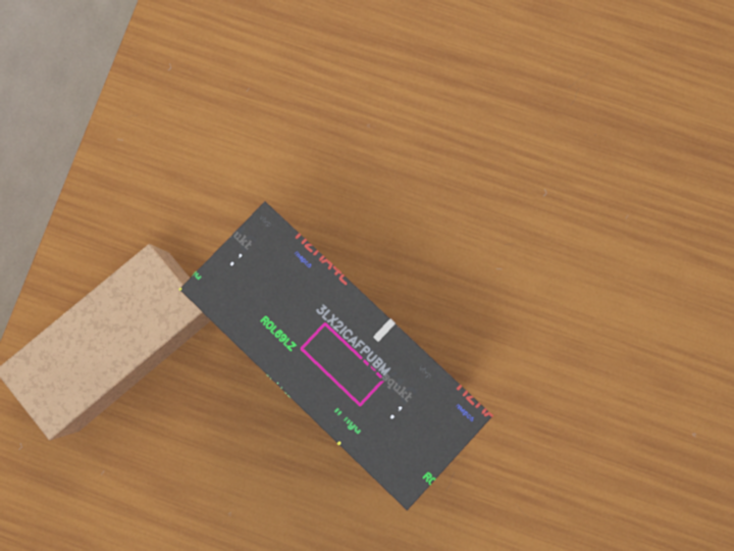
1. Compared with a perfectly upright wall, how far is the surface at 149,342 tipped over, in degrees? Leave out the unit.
90
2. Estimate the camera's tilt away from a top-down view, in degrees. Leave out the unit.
6
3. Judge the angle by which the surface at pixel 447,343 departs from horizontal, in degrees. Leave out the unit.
0
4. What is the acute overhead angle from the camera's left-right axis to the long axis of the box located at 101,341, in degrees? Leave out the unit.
40
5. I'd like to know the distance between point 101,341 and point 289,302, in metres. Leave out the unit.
0.160
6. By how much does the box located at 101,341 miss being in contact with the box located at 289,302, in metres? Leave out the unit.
0.010
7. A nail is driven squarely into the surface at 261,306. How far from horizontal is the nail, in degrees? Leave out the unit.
90
